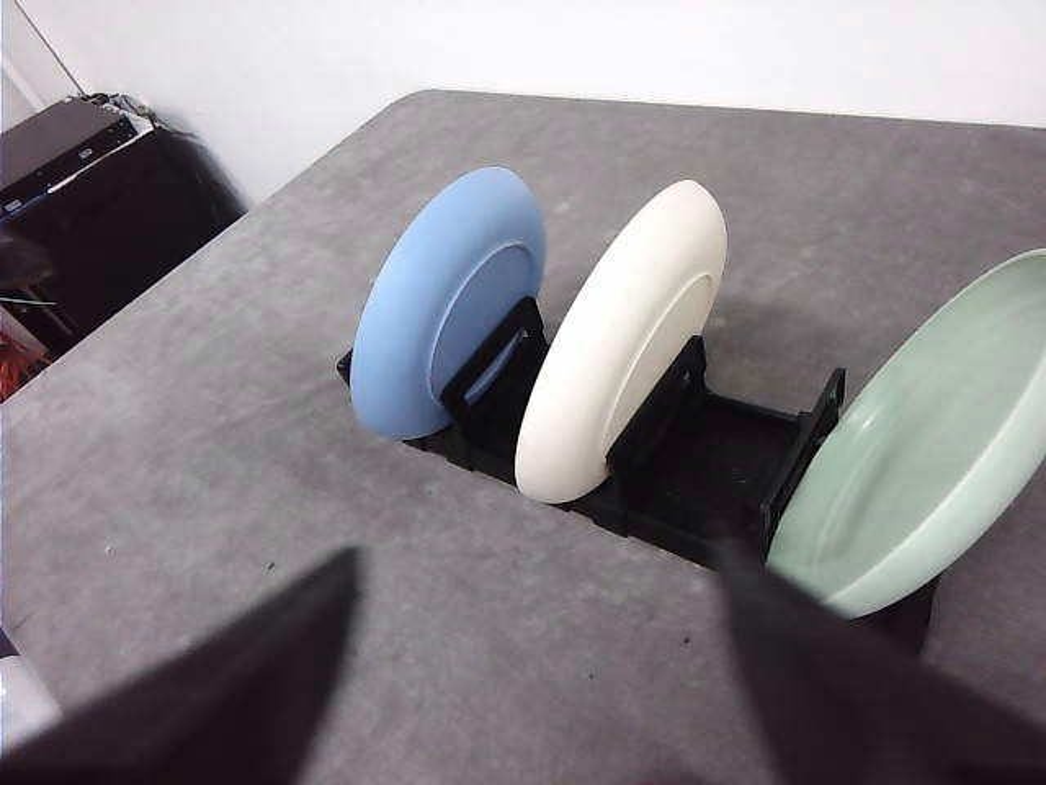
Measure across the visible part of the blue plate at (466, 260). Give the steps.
True size ≈ 18.2 cm
Opposite edges: (361, 421), (524, 185)
Apparent size = √((524 − 361)² + (421 − 185)²) = 287 px
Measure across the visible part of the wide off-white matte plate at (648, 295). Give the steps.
True size ≈ 18.3 cm
Opposite edges: (522, 492), (713, 198)
Apparent size = √((713 − 522)² + (492 − 198)²) = 351 px
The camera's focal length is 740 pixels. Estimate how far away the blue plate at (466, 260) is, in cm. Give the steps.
Depth = focal length × true size / apparent size = 740 × 18.2 / 287 = 46.9 cm
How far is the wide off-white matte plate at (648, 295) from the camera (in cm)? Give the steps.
Depth = focal length × true size / apparent size = 740 × 18.3 / 351 = 38.6 cm
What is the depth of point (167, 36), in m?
1.414
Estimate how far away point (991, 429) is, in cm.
25.1
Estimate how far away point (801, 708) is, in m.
0.095
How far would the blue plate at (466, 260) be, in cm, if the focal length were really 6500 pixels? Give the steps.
Depth = focal length × true size / apparent size = 6500 × 18.2 / 287 = 412.2 cm
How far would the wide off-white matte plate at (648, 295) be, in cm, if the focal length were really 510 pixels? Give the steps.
Depth = focal length × true size / apparent size = 510 × 18.3 / 351 = 26.6 cm
